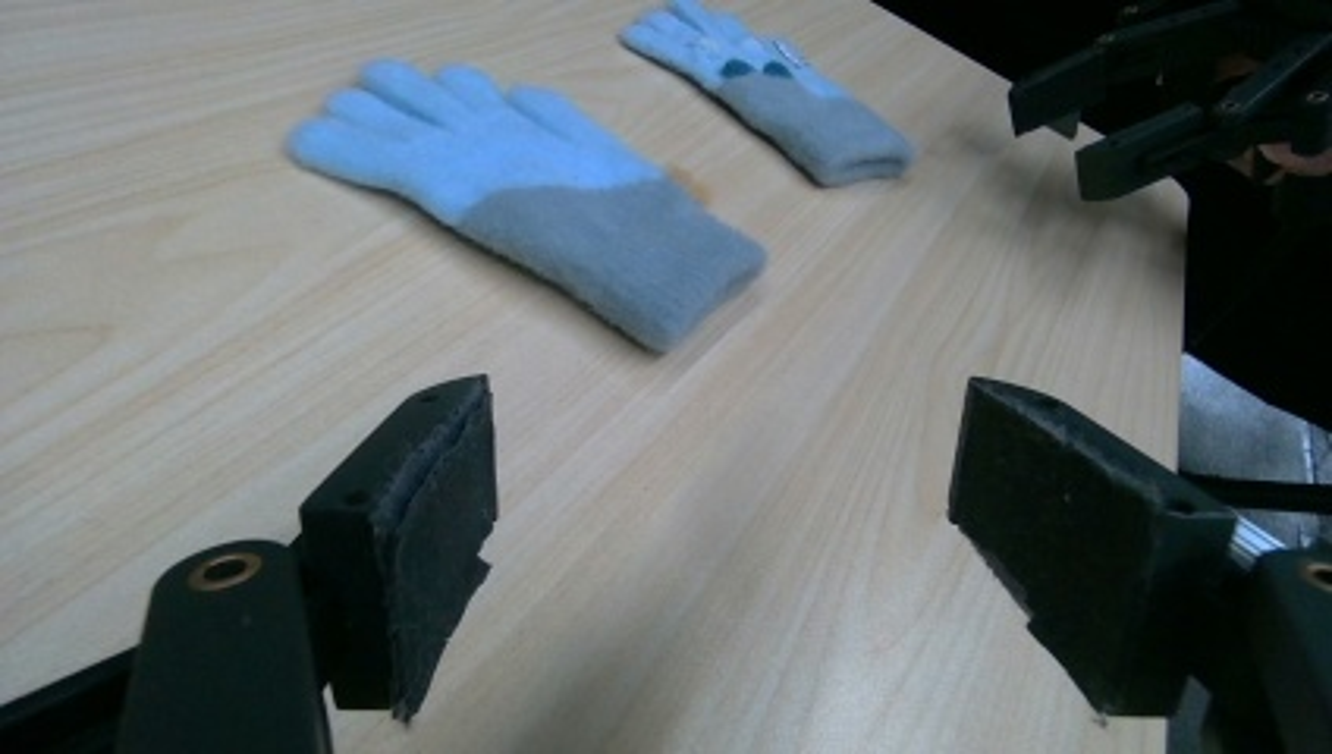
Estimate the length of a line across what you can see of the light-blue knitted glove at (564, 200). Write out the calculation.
Real size ≈ 13.4 cm
Opposite edges: (351, 87), (737, 291)
Size in the image = √((737 − 351)² + (291 − 87)²) = 437 px
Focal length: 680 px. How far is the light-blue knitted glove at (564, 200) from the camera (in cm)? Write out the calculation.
Distance = focal length × real size / size in the image = 680 × 13.4 / 437 = 20.9 cm
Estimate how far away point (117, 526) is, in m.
0.118
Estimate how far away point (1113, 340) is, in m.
0.256
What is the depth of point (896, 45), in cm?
38.8
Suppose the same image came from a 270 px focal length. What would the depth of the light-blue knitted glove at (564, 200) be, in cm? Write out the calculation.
Distance = focal length × real size / size in the image = 270 × 13.4 / 437 = 8.3 cm
